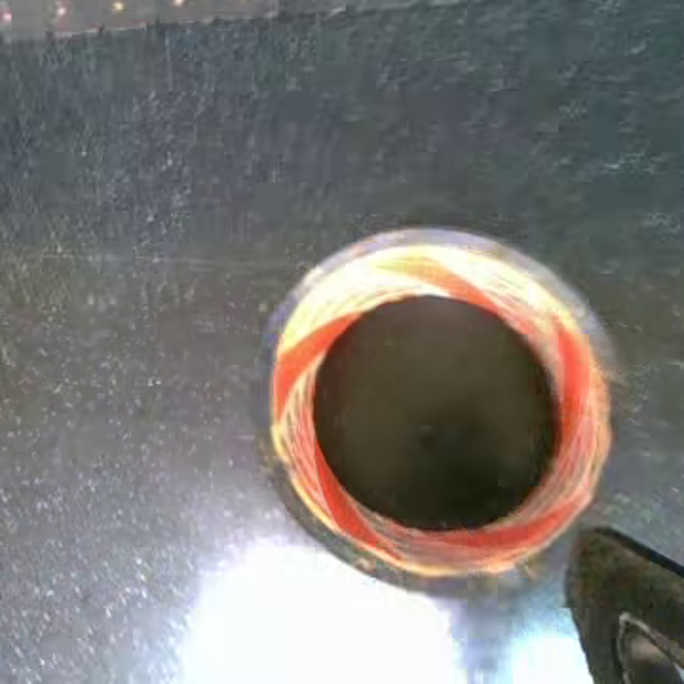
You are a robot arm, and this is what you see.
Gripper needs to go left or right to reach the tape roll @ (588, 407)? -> right
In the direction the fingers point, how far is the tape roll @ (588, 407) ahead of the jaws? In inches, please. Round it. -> 2
